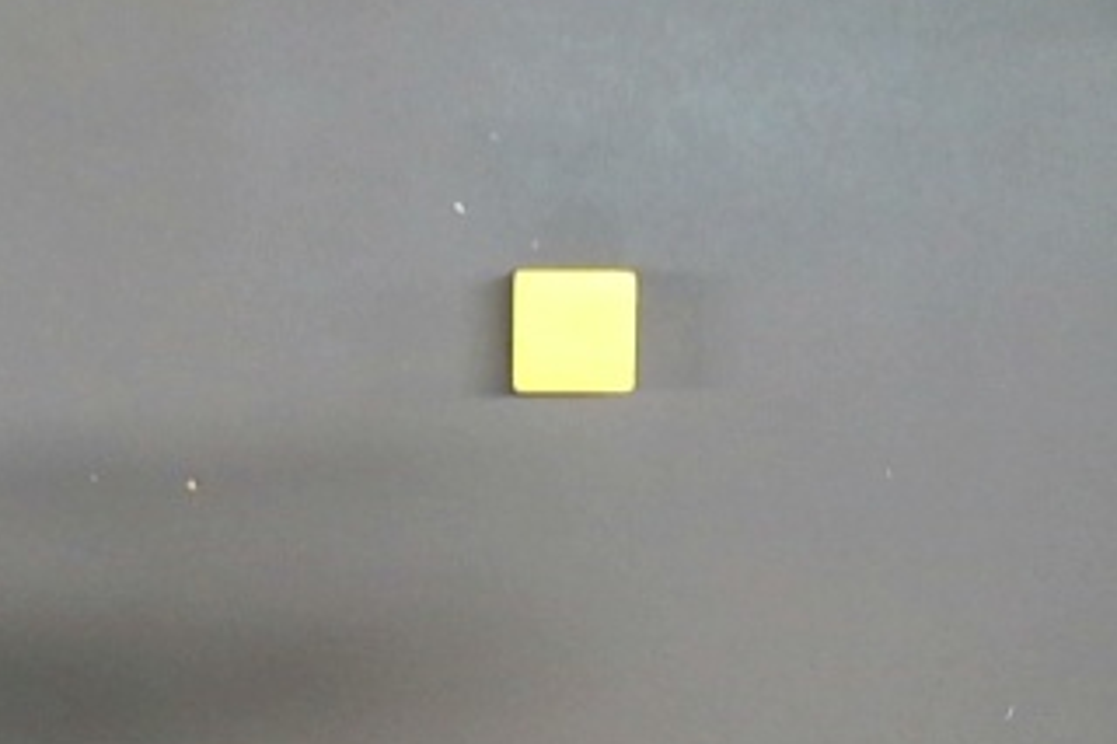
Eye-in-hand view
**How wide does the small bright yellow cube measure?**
0.050 m

